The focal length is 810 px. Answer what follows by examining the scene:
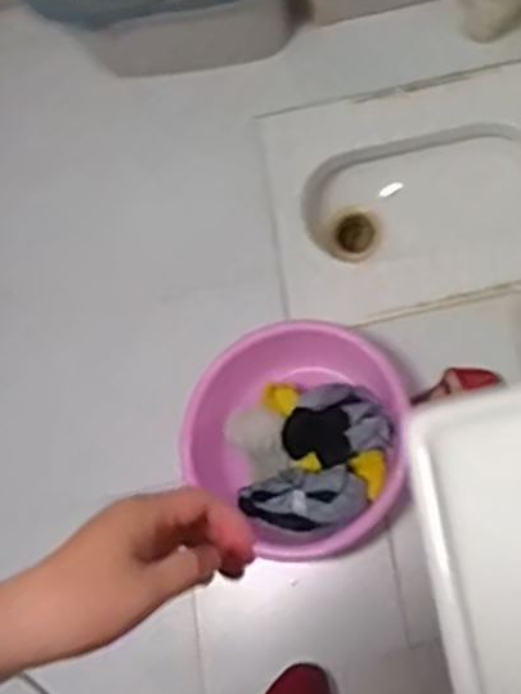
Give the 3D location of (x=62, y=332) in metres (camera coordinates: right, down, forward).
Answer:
(-0.400, -0.047, 1.823)

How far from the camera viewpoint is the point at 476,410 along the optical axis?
47.2cm

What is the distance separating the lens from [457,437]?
0.471m

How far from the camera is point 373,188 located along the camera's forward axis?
1501mm

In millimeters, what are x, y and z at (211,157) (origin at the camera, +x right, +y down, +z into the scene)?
(-100, -398, 1684)

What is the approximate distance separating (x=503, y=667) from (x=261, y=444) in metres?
0.841

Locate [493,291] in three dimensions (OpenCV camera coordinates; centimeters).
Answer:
(39.2, -9.2, 132.6)

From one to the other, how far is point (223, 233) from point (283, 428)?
0.663 meters

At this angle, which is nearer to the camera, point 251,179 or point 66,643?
point 66,643

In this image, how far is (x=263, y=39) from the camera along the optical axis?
148.3 cm

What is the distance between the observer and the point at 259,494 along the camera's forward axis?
1.261 meters

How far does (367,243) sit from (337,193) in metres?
0.121

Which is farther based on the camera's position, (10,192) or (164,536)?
(10,192)

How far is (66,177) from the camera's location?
5.556 feet

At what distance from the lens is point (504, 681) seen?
44.4 centimetres

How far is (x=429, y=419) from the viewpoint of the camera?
0.481 metres

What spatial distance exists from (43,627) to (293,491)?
2.688ft

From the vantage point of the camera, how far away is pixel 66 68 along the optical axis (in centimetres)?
149.1

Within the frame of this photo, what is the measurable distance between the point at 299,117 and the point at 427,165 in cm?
26.1

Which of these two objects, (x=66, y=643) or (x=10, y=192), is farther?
(x=10, y=192)

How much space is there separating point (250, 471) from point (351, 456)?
152 mm
